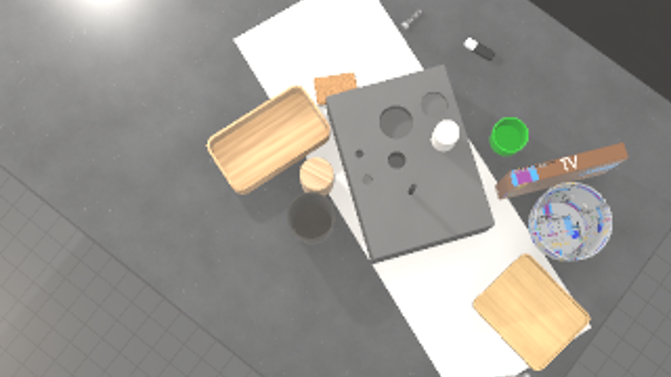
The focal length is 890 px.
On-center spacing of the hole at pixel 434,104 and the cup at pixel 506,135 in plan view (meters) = 0.108
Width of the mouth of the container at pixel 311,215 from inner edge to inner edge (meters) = 0.057
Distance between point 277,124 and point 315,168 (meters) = 0.103
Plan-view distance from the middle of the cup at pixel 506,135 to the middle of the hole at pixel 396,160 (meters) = 0.159
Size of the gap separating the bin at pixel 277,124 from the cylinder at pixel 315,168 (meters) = 0.016
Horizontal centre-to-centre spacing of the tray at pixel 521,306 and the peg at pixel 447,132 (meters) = 0.244
